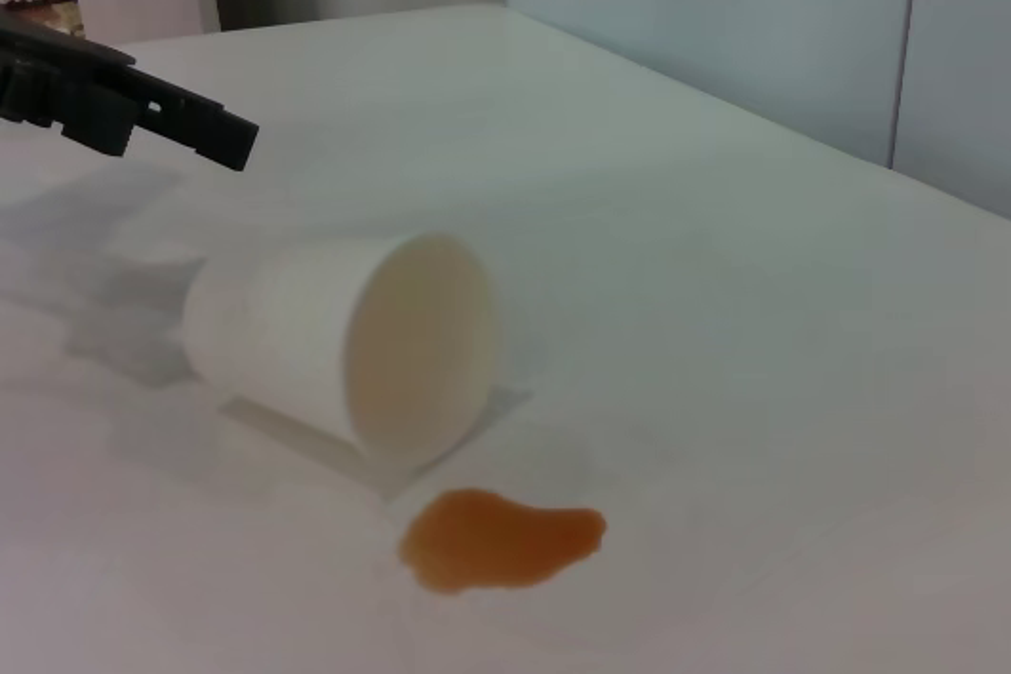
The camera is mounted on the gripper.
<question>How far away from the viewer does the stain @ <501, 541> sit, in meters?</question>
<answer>Around 0.337 meters.</answer>
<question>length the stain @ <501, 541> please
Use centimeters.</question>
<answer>Around 6.1 centimeters.</answer>
